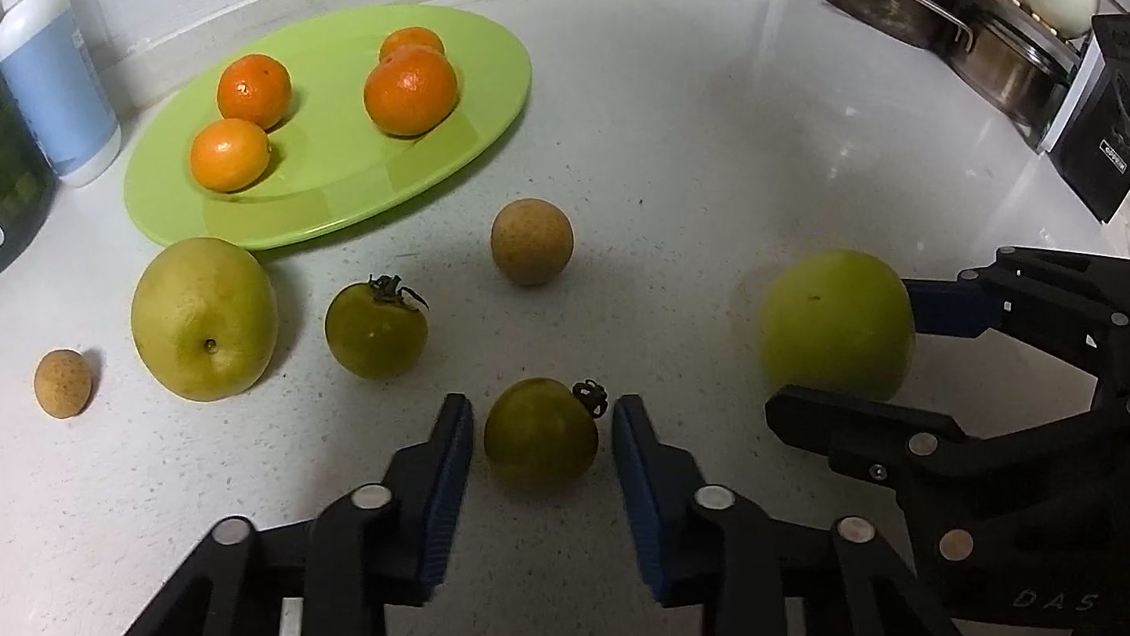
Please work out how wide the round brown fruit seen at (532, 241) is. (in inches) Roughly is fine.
1 inch wide.
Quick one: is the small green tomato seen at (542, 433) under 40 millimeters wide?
Yes.
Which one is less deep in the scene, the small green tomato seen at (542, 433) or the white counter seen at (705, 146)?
The small green tomato.
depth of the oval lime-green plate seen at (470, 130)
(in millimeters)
It's about 188 millimeters away.
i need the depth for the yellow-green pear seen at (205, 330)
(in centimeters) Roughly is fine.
I'd say 11 centimeters.
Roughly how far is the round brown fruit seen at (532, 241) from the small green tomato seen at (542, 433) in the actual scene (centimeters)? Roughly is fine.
Roughly 6 centimeters.
